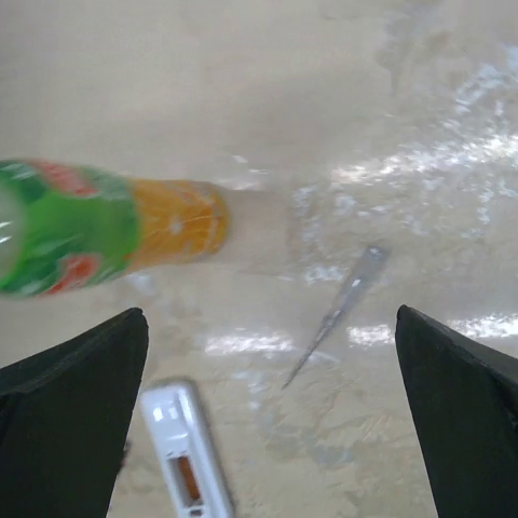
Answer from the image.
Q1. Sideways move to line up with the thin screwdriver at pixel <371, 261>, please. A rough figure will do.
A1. 7 centimeters right.

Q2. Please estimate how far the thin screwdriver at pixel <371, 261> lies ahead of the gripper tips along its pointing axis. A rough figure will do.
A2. Approx. 12 centimeters.

